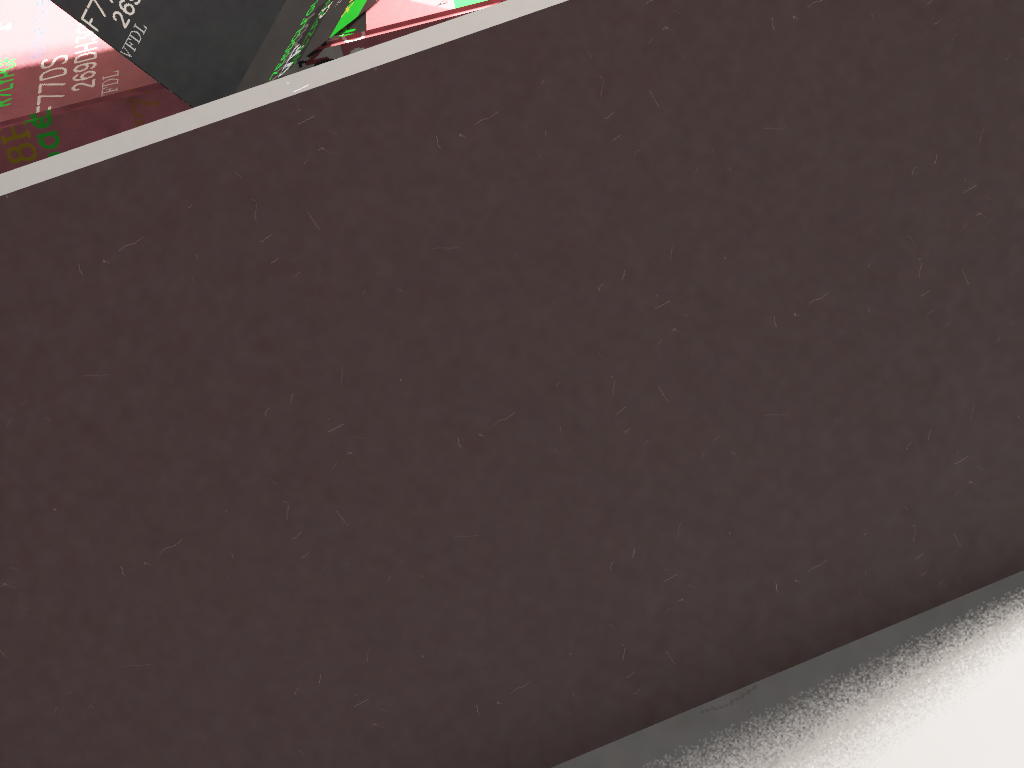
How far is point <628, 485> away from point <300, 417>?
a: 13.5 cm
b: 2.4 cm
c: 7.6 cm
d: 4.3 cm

c

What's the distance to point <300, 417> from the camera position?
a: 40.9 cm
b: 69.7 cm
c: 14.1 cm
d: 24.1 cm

b

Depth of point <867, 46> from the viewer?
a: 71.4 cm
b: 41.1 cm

a

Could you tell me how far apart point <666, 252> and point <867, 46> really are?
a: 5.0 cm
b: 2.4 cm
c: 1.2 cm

a

